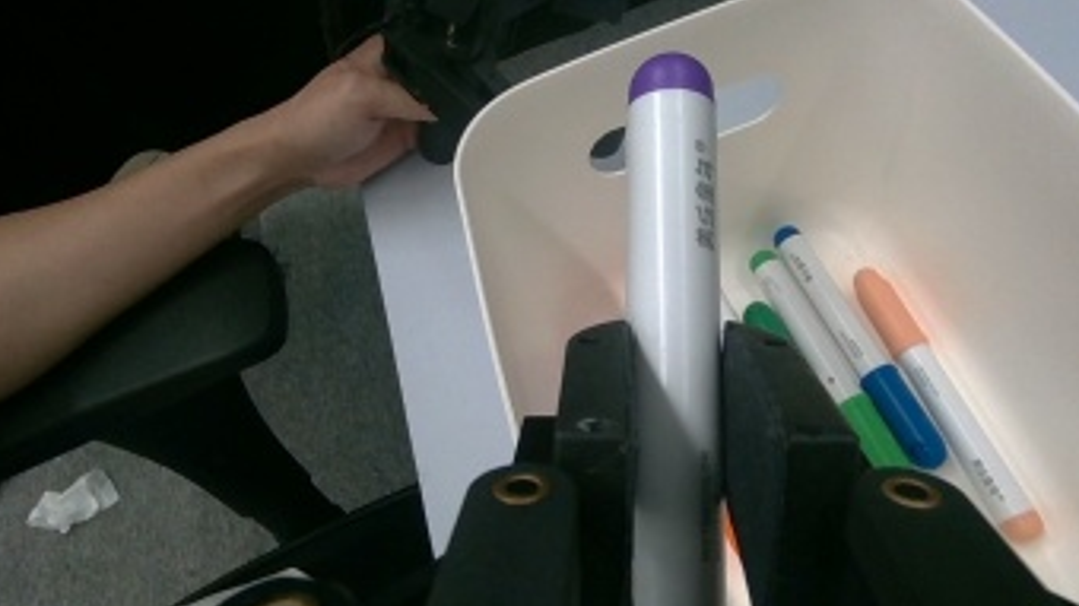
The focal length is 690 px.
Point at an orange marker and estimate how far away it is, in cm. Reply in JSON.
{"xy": [1004, 499], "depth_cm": 27.1}
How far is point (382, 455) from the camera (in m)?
1.126
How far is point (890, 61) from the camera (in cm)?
26.6
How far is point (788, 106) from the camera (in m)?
0.291
